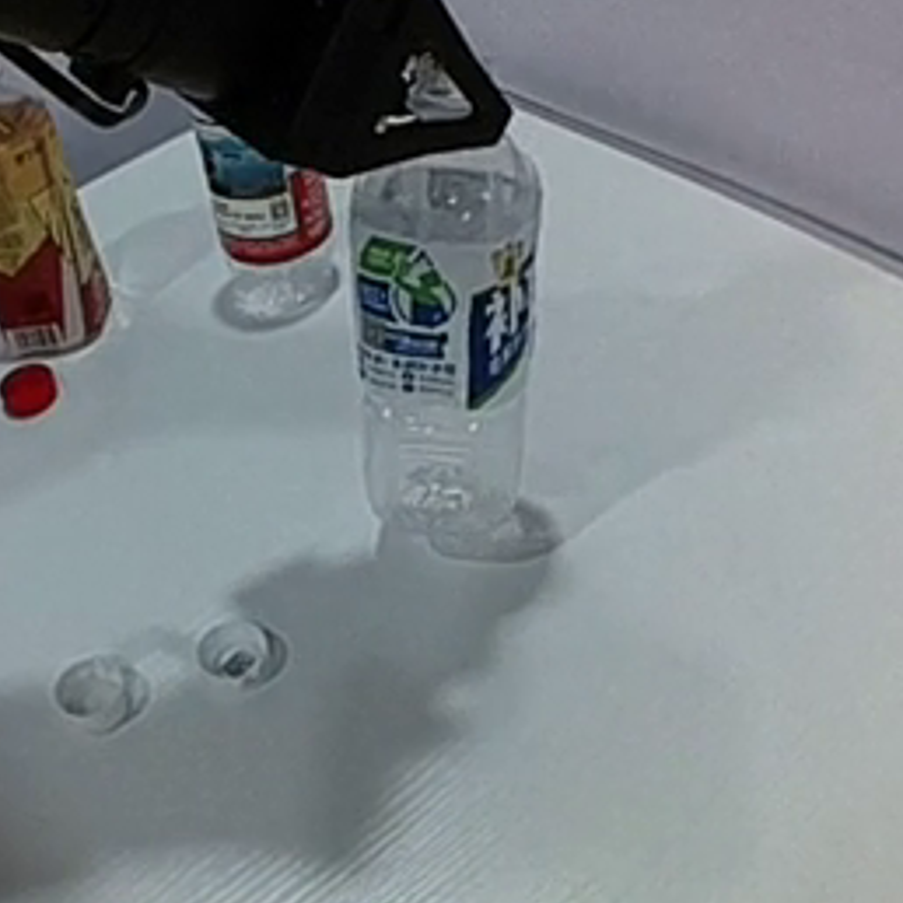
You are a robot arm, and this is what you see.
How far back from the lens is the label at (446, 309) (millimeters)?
around 420 mm
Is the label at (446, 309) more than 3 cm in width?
yes
